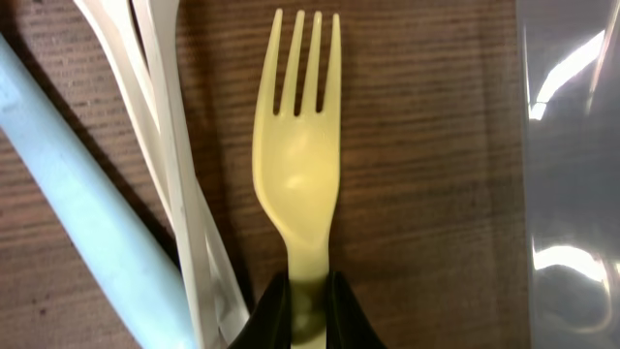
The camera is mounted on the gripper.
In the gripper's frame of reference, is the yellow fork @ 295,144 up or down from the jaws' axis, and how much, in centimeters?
Go 4.1 cm up.
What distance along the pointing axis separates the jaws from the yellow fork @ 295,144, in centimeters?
The yellow fork @ 295,144 is 1.3 cm ahead.
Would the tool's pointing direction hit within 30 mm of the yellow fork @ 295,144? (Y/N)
N
